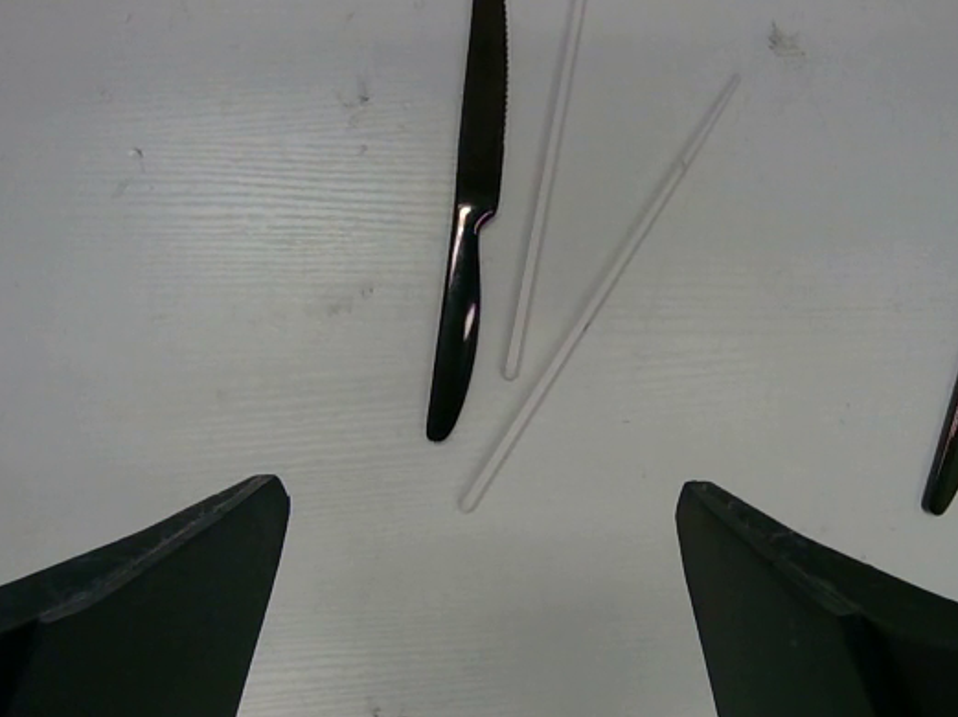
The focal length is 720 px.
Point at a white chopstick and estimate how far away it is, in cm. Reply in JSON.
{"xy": [591, 309], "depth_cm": 31.7}
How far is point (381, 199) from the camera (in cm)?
30.6
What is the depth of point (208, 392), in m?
0.300
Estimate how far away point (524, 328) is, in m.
0.318
